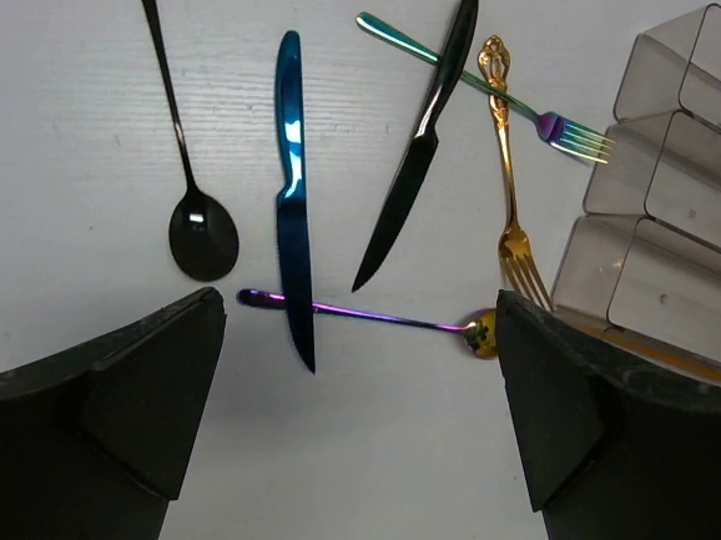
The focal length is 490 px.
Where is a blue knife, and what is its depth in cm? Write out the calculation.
Position in the image: (291, 200)
Edges: (284, 36), (298, 353)
Span in pixels = sqrt((298 - 284)^2 + (353 - 36)^2) = 317 px
Actual span ≈ 20.0 cm
Distance = focal length * actual span / span in pixels = 490 * 20.0 / 317 = 30.9 cm
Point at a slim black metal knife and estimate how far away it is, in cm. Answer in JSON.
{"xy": [413, 168], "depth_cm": 33.4}
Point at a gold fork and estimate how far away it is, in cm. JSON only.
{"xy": [518, 265], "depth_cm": 36.8}
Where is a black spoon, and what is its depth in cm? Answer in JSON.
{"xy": [202, 231], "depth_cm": 28.7}
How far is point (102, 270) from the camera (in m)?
0.285
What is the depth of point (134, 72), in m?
0.280
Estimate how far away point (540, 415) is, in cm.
10.7
